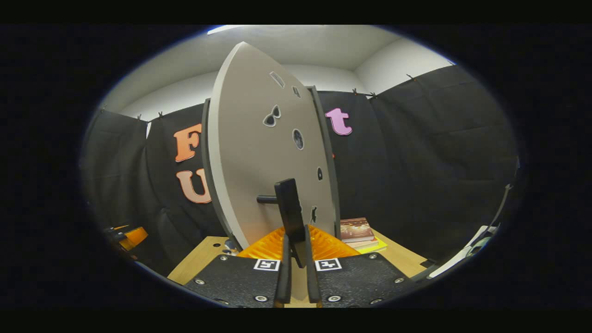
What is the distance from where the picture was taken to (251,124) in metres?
0.130

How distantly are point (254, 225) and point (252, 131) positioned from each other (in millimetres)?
106

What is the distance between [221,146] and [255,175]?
0.155 ft

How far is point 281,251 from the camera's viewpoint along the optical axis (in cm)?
9.2

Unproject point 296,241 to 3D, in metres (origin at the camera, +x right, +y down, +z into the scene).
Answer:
(0.000, 0.071, 0.125)

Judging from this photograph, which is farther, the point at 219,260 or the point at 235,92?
the point at 235,92

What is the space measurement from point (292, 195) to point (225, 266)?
9.3 centimetres

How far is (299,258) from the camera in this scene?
0.125 meters

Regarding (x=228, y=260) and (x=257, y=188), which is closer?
(x=228, y=260)

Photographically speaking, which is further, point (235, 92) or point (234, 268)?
point (235, 92)

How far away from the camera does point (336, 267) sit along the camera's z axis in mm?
62

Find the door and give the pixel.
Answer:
(259, 157)

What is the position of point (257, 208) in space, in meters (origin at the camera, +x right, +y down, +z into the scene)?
(-0.037, 0.034, 0.129)

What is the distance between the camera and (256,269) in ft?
0.201

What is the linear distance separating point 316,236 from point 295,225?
0.079 ft

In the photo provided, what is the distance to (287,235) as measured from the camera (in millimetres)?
118

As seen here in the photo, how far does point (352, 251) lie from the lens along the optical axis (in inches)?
3.36

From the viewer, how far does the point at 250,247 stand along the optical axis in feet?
0.311
